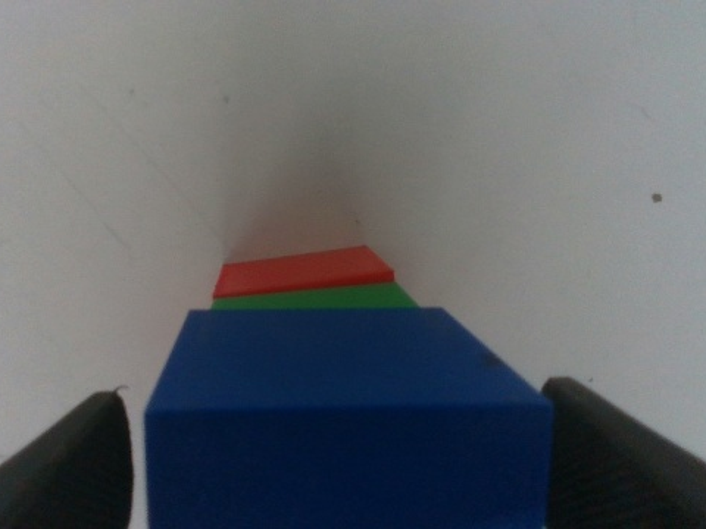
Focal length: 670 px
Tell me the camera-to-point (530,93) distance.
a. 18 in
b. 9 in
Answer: b
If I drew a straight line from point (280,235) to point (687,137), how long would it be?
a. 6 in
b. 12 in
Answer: a
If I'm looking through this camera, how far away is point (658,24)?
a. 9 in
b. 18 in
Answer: a
